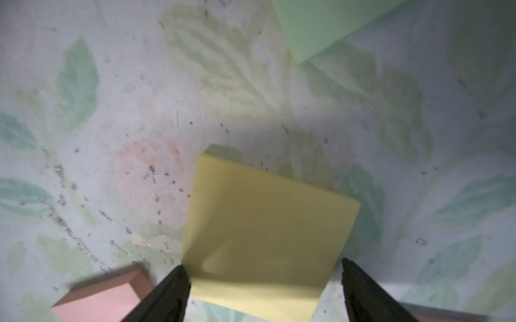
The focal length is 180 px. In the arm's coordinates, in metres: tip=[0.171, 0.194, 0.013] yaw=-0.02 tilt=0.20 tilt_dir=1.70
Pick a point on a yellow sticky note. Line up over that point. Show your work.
Yellow sticky note: pixel (267, 231)
Spot straight below the gripper: (261, 270)
Error right in the image ≈ 0.004 m
Error up in the image ≈ 0.024 m
Image right, in the arm's axes = (cos(yaw), sin(yaw)) = (cos(-0.02), sin(-0.02)) = (1.000, -0.020)
Image up, in the arm's axes = (-sin(yaw), cos(yaw)) = (0.020, 1.000)
Move = error right × image right + error up × image up = 0.004 × (1.000, -0.020) + 0.024 × (0.020, 1.000) = (0.004, 0.024) m
Goal = tip + move = (0.171, 0.194) + (0.004, 0.024) = (0.175, 0.218) m
Length of the move = √(0.004² + 0.024²) = 0.024 m
Lined up to begin with (within 0.02 m)? 0.024 ≥ 0.02, so no
